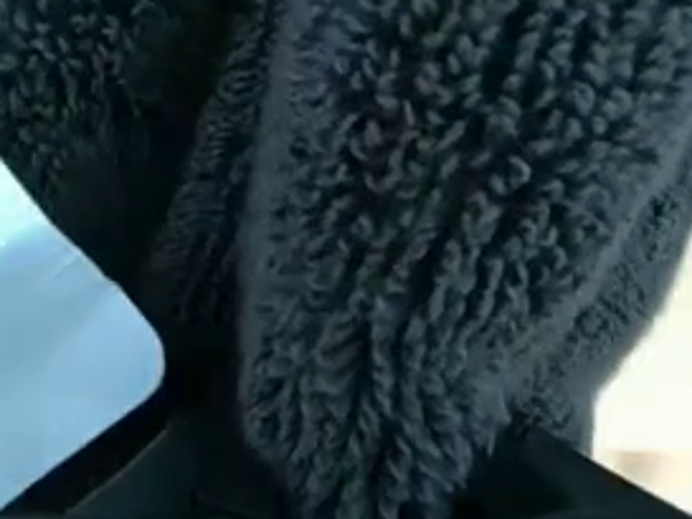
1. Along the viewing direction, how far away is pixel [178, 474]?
64 mm
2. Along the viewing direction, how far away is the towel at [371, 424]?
73 mm
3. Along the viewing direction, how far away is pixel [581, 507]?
65 mm
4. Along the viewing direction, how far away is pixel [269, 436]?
71 mm
